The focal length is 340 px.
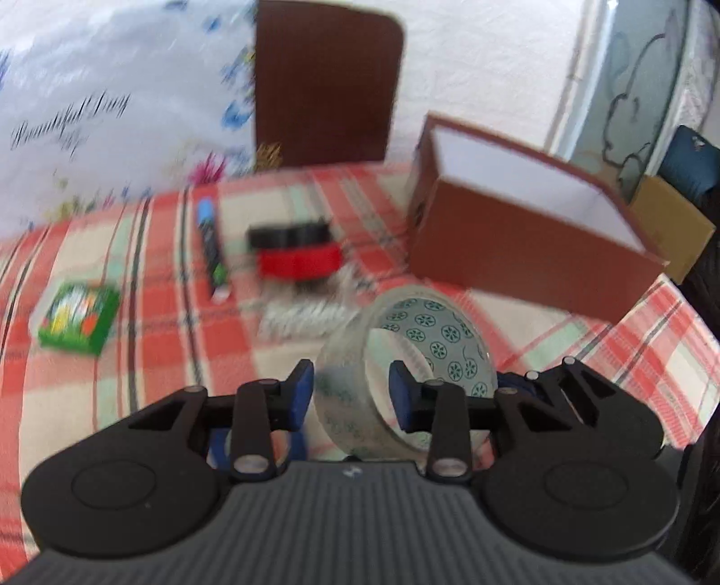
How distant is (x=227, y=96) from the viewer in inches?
13.03

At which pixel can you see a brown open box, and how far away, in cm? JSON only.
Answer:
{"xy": [531, 225], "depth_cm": 23.7}

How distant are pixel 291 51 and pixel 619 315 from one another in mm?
490

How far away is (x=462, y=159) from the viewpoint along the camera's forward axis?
37.9 centimetres

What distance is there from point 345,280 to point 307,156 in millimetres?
247

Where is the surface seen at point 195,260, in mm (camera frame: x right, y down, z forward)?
(-138, -27, 278)

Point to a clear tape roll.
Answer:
[344,386]

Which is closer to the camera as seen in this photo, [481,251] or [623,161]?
[481,251]

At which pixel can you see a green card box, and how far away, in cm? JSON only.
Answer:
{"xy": [79, 317], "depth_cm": 19.1}

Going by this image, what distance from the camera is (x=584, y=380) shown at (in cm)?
15.0

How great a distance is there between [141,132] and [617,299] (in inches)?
22.15

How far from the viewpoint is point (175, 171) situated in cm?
36.2

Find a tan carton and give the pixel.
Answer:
[675,225]

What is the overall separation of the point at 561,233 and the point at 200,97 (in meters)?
0.398

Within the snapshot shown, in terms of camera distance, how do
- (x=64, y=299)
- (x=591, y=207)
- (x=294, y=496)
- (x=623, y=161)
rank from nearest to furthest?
(x=294, y=496) → (x=64, y=299) → (x=591, y=207) → (x=623, y=161)

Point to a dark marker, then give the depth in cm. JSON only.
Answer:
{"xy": [212, 248], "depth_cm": 27.8}

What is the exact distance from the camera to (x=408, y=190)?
412 millimetres

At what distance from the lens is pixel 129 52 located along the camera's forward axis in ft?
0.775

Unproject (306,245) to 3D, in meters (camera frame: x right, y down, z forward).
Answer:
(-0.034, -0.035, 0.256)

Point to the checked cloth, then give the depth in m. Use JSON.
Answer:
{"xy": [135, 360], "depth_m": 0.200}

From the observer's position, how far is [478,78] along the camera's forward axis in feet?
1.544

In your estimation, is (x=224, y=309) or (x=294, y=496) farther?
(x=224, y=309)

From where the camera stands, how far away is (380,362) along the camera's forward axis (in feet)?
0.762
